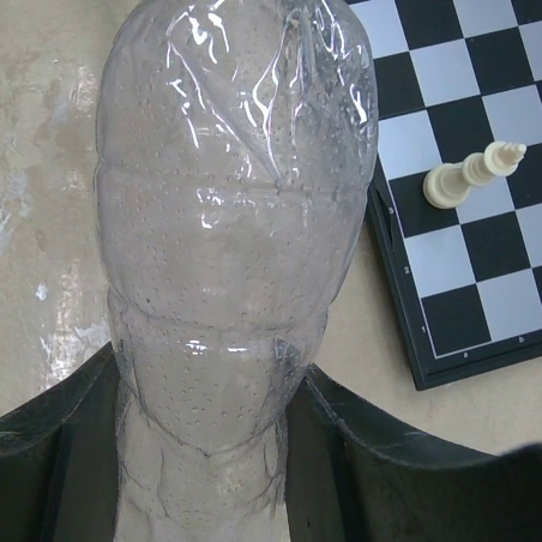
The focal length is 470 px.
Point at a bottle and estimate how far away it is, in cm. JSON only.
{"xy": [238, 108], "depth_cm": 7.6}
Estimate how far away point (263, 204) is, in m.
0.078
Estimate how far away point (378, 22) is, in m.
0.277
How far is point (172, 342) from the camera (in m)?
0.087
